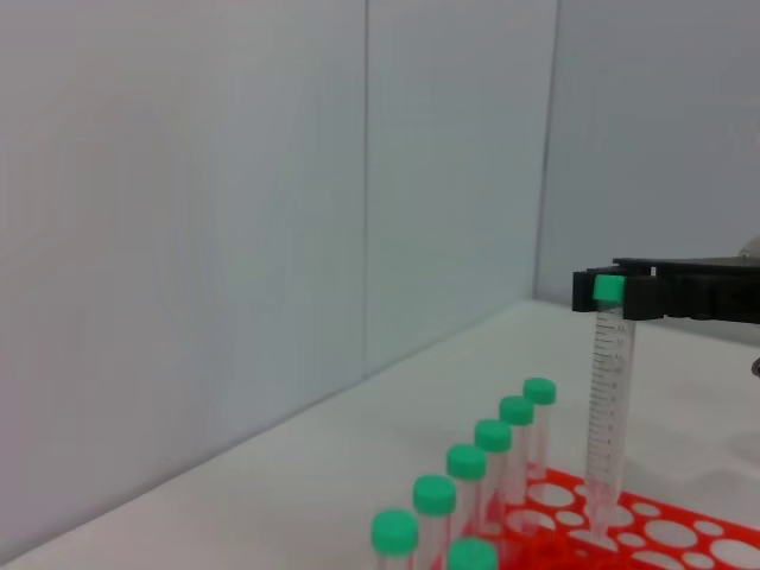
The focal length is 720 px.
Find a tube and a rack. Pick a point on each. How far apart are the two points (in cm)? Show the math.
Tube: at (610, 416), depth: about 42.0 cm
Rack: at (665, 534), depth: about 43.4 cm
Offset across the image: about 8.1 cm
Depth offset = 43.4 - 42.0 = 1.4 cm
Total distance = sqrt(offset across the image^2 + depth offset^2) = sqrt(8.1^2 + 1.4^2) = 8.2 cm
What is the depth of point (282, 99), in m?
0.59
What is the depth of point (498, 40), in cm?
83.7
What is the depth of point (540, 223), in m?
1.01
